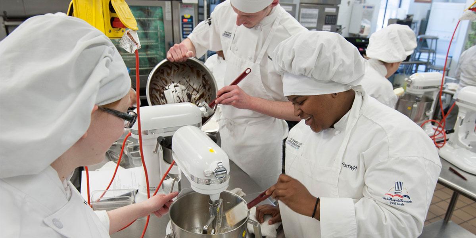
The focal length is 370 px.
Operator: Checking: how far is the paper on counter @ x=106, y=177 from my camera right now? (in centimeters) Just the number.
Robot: 133.8
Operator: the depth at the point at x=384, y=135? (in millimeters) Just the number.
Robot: 989
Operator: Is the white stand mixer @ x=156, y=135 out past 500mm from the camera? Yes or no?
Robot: Yes.
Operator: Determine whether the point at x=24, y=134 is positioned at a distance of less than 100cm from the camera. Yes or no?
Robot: Yes.
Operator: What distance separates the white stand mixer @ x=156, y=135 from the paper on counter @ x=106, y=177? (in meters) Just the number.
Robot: 0.377
